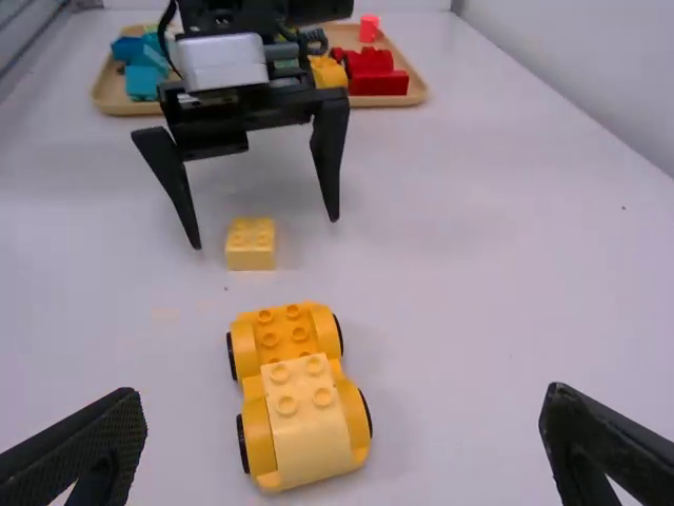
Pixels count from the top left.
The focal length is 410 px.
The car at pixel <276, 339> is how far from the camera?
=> Roughly 22.1cm
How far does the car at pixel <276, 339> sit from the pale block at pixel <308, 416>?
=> Roughly 5.4cm
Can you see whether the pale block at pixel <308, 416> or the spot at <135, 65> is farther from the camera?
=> The spot at <135, 65>
